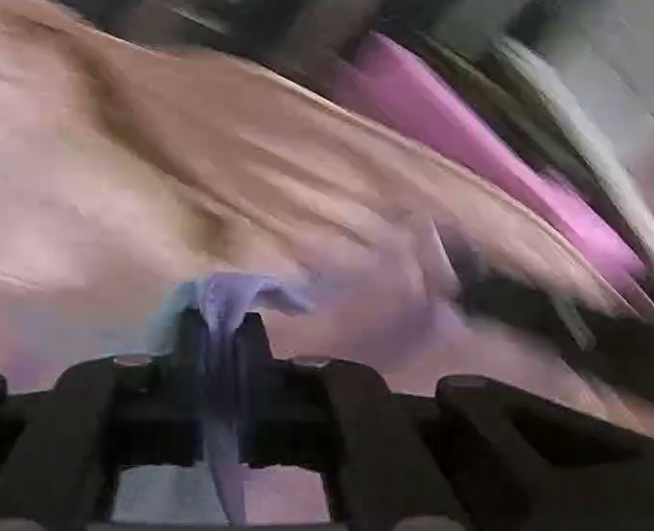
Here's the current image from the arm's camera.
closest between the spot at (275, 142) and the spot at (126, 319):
spot at (126, 319)
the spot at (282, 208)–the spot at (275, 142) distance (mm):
45
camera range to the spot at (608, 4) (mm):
628
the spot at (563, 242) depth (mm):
428
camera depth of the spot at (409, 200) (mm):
413
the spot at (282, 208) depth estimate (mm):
422
